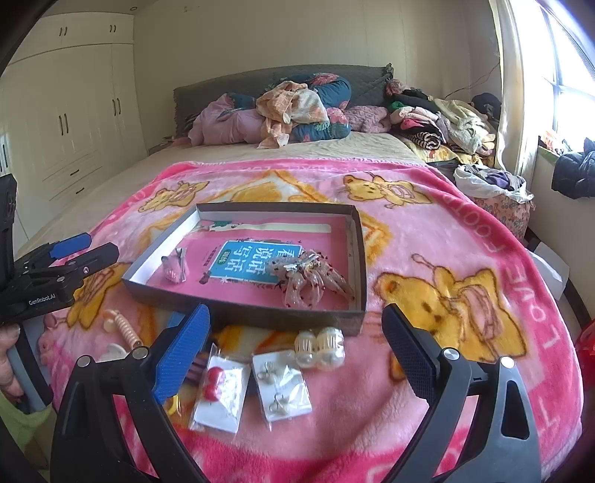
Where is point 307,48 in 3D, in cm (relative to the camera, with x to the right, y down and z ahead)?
(11.6, -187.8, 159.3)

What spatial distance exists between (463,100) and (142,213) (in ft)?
8.38

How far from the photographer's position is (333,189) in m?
0.55

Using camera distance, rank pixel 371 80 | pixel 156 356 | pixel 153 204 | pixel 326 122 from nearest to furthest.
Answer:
1. pixel 156 356
2. pixel 153 204
3. pixel 326 122
4. pixel 371 80

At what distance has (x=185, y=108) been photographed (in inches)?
72.74

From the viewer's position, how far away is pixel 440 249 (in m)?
0.31

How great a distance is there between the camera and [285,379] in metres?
0.17

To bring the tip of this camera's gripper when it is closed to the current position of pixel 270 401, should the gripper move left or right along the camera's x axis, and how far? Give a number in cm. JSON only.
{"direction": "left", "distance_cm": 2.2}

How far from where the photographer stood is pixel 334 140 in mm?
1148

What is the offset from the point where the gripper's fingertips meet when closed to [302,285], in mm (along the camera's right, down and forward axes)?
(7, 8, 113)

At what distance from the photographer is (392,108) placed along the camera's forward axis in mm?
1405

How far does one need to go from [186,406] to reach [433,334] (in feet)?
0.83

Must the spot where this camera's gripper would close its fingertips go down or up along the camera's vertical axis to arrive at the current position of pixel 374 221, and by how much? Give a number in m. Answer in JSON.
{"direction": "up", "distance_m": 0.076}

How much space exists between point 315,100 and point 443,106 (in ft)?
3.71

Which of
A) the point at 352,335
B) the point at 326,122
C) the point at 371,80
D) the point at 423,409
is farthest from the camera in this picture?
the point at 371,80

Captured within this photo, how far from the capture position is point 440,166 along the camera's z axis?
4.082ft

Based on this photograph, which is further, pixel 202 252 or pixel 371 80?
pixel 371 80

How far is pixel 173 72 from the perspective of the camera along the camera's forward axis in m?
1.77

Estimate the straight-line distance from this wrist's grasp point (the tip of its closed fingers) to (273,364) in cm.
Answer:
9.2

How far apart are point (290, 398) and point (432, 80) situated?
2.64 m

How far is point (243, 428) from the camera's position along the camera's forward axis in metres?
0.14

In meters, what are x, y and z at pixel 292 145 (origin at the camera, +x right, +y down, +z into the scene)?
(-0.012, -0.507, 1.094)

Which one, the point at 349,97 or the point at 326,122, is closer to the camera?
the point at 326,122

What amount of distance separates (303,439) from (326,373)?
6.7 cm

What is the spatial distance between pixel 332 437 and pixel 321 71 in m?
2.27

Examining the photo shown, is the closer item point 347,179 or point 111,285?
point 111,285

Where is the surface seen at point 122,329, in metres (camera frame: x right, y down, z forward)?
(-0.210, 0.104, 0.204)
